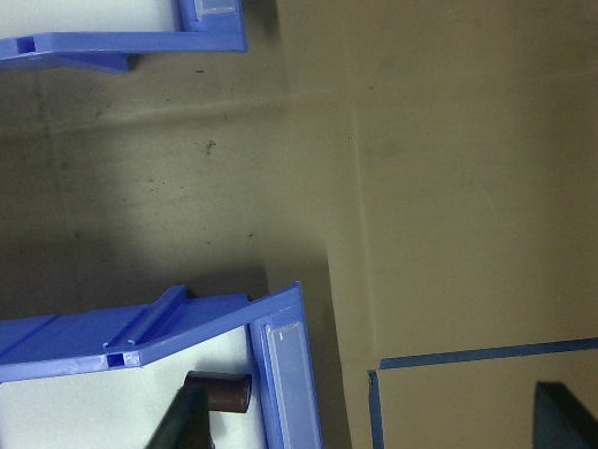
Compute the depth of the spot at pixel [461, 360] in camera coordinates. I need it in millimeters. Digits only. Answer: 472
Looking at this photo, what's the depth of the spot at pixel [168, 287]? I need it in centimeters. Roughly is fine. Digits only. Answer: 47
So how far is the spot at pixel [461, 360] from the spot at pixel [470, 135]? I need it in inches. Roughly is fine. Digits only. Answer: 8
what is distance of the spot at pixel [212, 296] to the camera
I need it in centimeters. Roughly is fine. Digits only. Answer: 47
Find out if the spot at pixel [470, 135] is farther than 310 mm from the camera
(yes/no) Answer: yes
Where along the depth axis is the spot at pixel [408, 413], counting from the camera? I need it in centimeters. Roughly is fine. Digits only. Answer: 49
